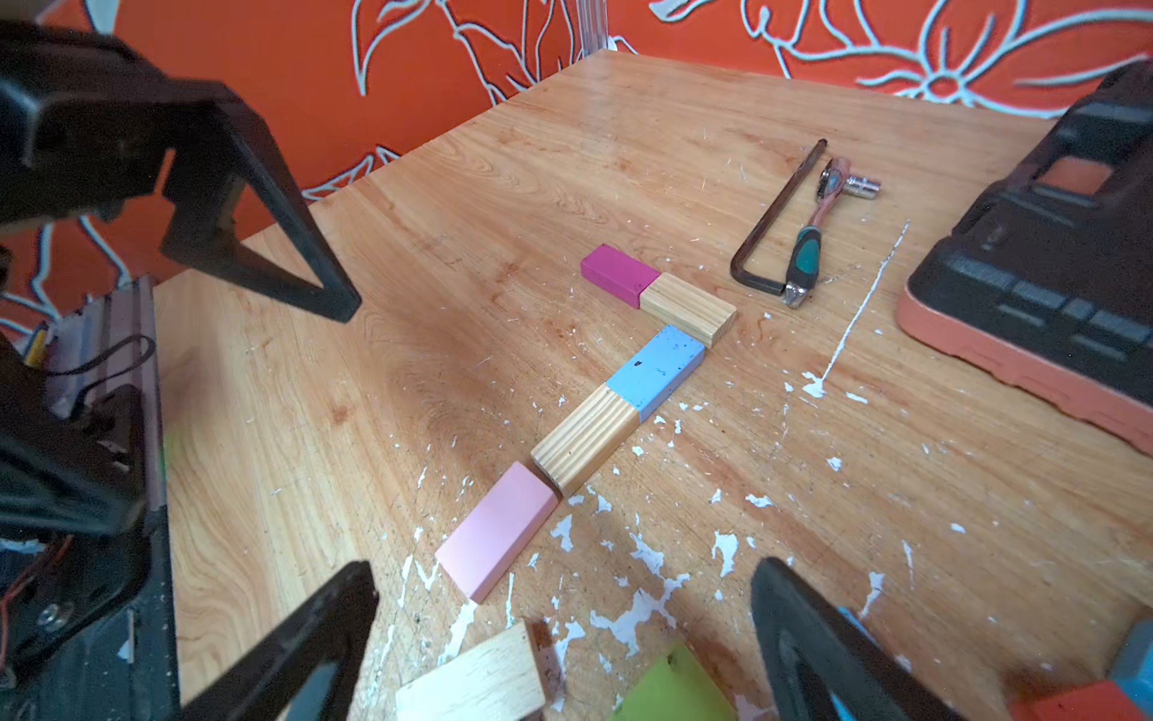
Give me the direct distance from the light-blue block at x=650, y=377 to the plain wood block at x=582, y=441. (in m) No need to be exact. 0.06 m
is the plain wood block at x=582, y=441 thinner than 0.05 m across yes
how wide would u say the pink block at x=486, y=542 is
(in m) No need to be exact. 0.03 m
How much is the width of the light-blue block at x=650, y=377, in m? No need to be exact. 0.03 m
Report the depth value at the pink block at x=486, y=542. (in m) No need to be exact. 0.20 m
